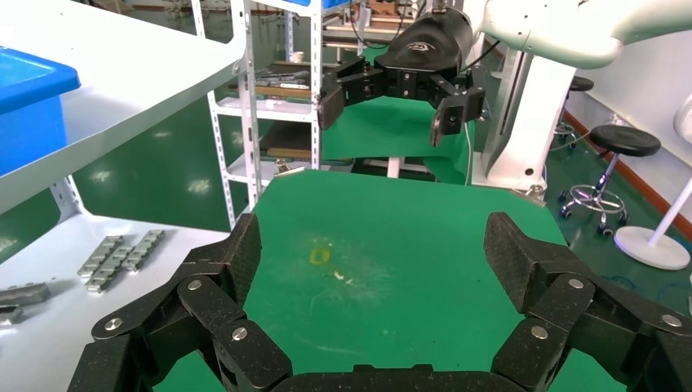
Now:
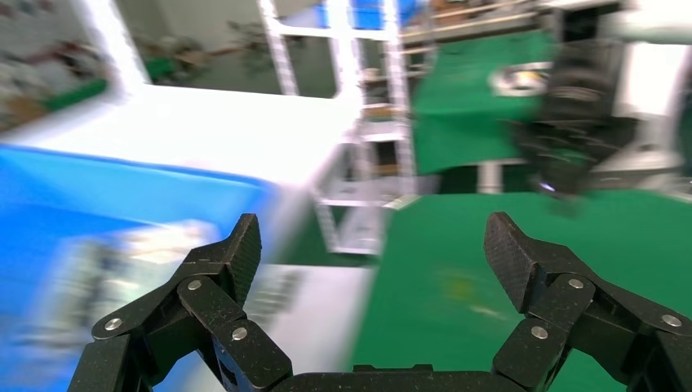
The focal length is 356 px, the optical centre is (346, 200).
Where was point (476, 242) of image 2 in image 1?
[344, 213]
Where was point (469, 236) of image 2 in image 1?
[340, 207]
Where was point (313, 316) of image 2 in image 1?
[167, 274]
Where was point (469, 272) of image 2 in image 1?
[329, 239]
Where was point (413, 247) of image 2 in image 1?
[282, 212]
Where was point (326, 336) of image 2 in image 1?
hidden
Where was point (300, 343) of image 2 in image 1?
hidden
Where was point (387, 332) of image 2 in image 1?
hidden
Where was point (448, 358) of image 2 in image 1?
[283, 314]
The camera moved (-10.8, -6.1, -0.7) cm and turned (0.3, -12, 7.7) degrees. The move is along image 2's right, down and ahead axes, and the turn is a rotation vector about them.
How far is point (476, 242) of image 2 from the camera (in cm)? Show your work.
In image 1: (344, 213)
Lens distortion: small
Without the rotation = (344, 213) rotated by (-0.3, 12, -7.7) degrees = (421, 210)
Disparity in x = 421 − 476 = -55 px
Pixels from centre = 421 − 346 = 75 px
Depth = (focal length × move right − pixels from centre × move ahead) / disparity = (356 × (-10.8) − 75 × (-0.7)) / (-55) = (-3844.8 − (-52.5)) / (-55) = -3792.3 / (-55) = 69.0 cm
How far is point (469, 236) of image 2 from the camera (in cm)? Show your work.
In image 1: (340, 207)
Lens distortion: small
Without the rotation = (340, 207) rotated by (-0.3, 12, -7.7) degrees = (416, 205)
Disparity in x = 416 − 469 = -53 px
Pixels from centre = 416 − 346 = 70 px
Depth = (focal length × move right − pixels from centre × move ahead) / disparity = (356 × (-10.8) − 70 × (-0.7)) / (-53) = (-3844.8 − (-49)) / (-53) = -3795.8 / (-53) = 71.6 cm
